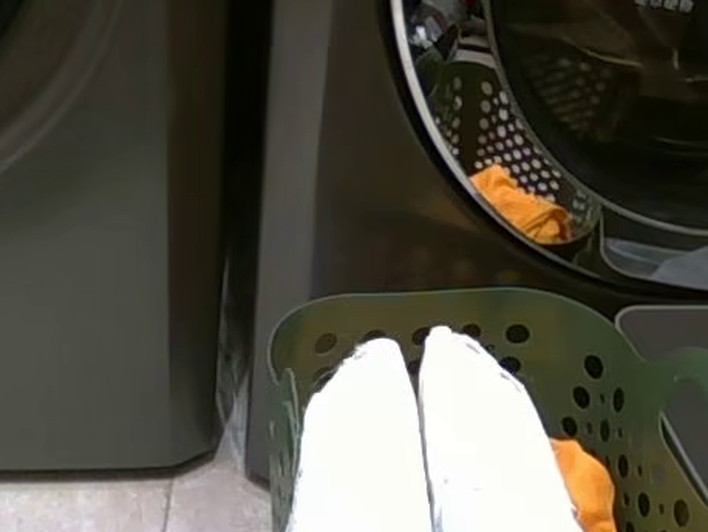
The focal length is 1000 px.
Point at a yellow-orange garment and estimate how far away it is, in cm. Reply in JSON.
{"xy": [537, 217], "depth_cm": 79.1}
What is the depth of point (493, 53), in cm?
70.6
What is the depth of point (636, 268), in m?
0.815
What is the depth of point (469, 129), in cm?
74.6
